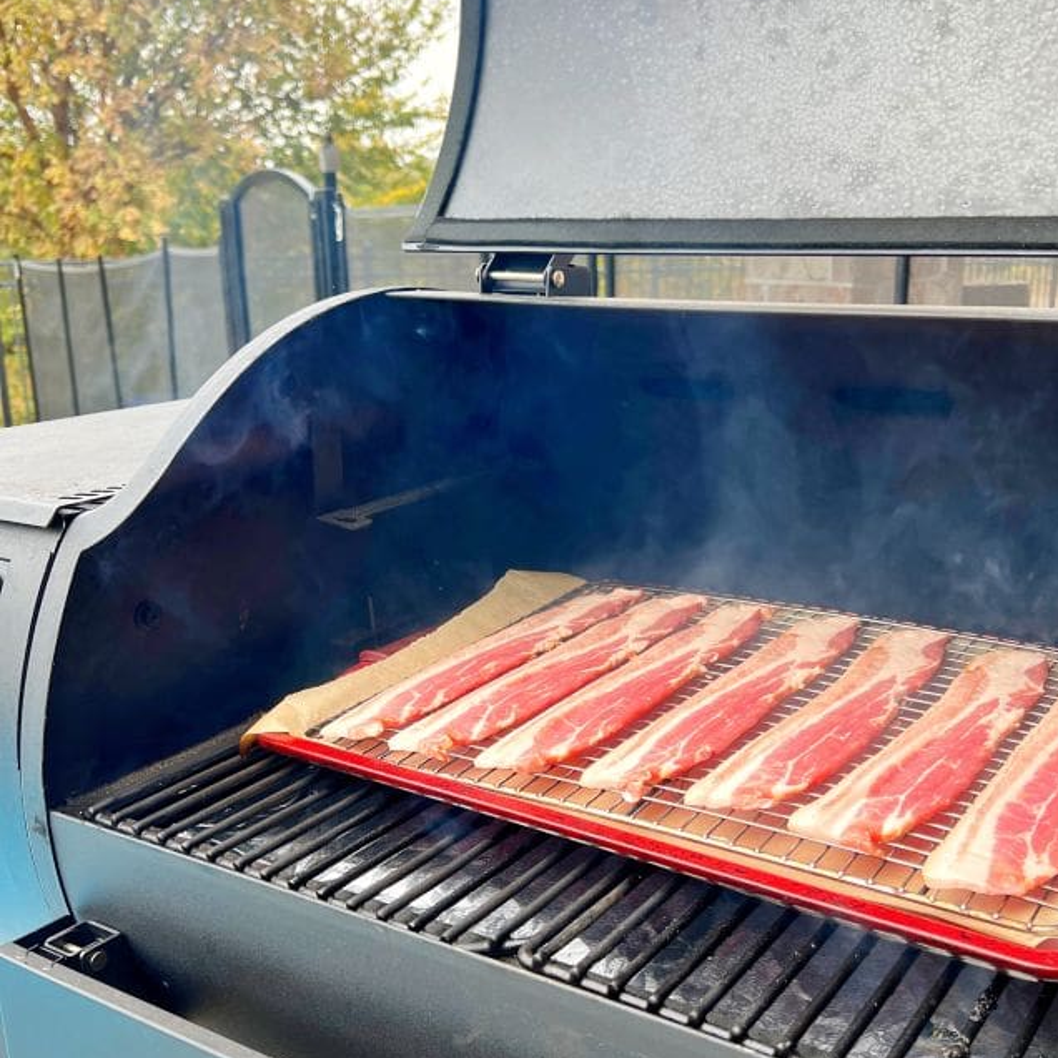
The grill cooking grate at (682, 945) is at a depth of 74.4 centimetres.
The raw bacon strip at (476, 664) is at a depth of 97.6 centimetres.
The red rimmed baking sheet at (834, 872) is at a depth of 75.4 centimetres.
The spot at pixel (990, 213) is at a depth of 80.5 centimetres.
The spot at pixel (924, 361) is at a depth of 97.9 centimetres.
